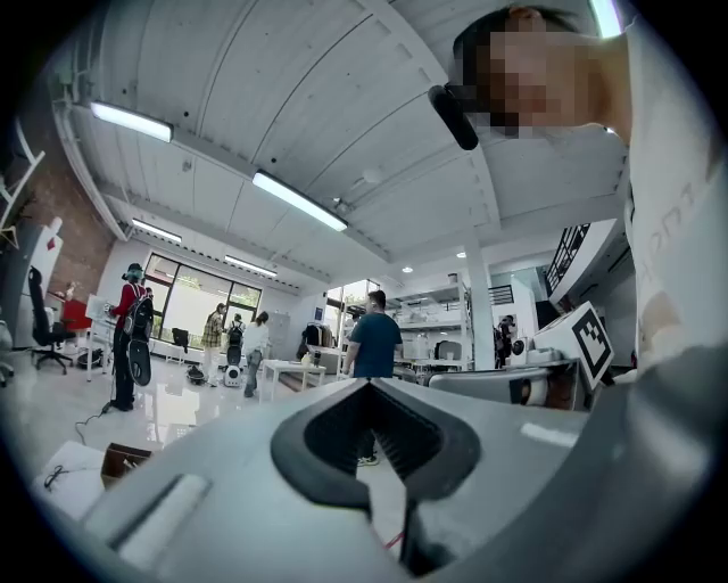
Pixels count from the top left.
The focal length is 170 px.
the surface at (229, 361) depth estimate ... 2.99m
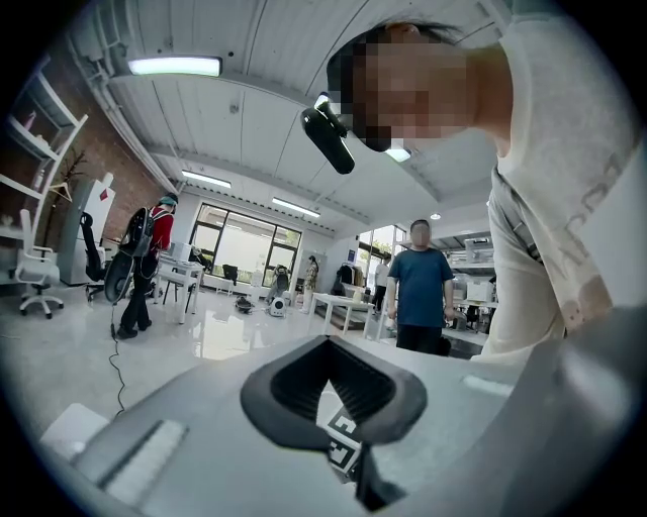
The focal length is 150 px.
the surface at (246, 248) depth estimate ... 4.60m
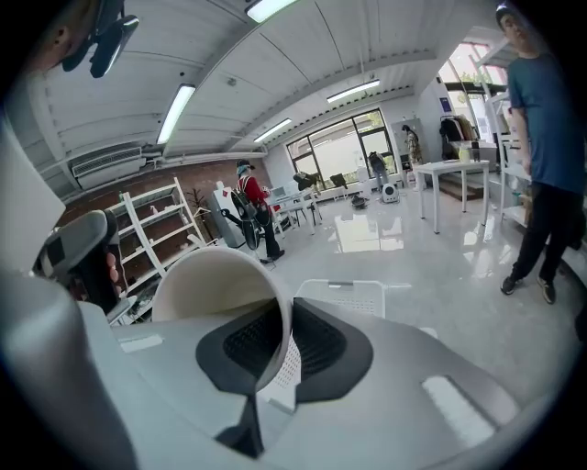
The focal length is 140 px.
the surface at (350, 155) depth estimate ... 4.13m
